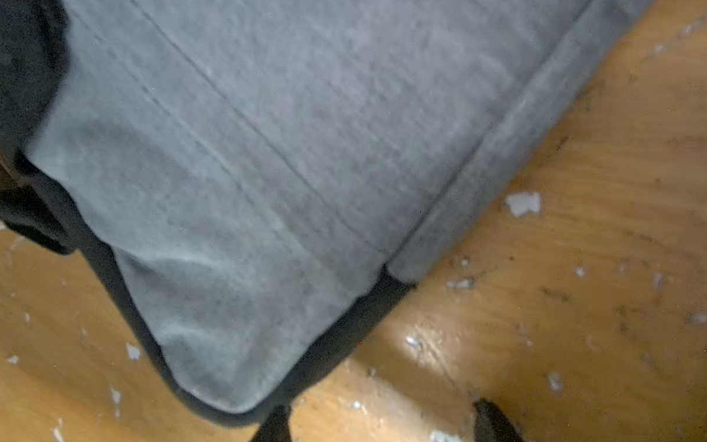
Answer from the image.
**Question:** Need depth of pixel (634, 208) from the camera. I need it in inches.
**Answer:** 3.1 inches.

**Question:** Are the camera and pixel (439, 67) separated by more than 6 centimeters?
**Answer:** Yep.

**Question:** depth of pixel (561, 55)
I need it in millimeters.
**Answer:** 73 millimeters.

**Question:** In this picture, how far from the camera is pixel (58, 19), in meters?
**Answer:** 0.118 meters.

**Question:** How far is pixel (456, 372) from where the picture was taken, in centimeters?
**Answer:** 10.0 centimeters.

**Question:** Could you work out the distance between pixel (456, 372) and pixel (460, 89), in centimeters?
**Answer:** 6.4 centimeters.

